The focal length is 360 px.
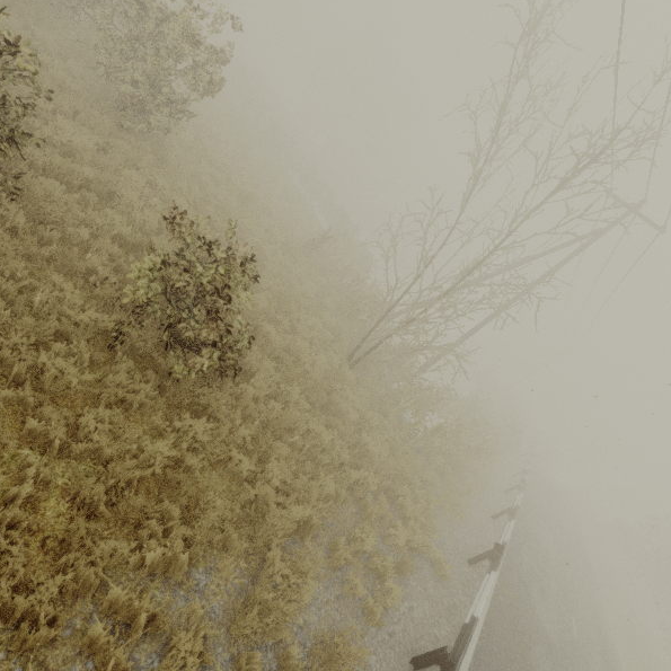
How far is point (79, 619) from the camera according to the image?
3.52 m

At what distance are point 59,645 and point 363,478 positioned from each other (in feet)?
19.8

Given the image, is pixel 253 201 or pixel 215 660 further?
pixel 253 201

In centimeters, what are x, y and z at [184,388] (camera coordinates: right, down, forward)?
(-254, 89, 610)

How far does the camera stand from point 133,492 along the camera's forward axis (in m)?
4.40

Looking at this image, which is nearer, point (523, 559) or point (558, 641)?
point (558, 641)

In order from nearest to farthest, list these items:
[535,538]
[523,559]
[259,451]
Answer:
1. [259,451]
2. [523,559]
3. [535,538]

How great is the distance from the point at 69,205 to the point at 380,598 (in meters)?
9.26

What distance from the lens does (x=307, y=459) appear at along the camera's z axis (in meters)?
7.99

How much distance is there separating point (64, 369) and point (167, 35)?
8752 millimetres

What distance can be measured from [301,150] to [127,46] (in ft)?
106

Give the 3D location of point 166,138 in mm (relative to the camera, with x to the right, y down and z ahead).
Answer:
(-5726, -6687, 12305)

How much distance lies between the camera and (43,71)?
8.26 metres

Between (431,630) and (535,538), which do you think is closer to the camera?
(431,630)

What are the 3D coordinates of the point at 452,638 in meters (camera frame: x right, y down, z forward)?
(2.53, 6.52, 7.71)

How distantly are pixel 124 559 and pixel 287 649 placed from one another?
2.53m

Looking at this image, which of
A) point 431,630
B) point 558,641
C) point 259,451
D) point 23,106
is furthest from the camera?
point 558,641

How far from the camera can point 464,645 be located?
6665 mm

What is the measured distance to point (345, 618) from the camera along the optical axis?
590 centimetres

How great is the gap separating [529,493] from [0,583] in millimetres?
26449

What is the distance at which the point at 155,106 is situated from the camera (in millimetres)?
9850

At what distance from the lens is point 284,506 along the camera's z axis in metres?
6.22

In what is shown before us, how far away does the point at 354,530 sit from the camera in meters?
7.48
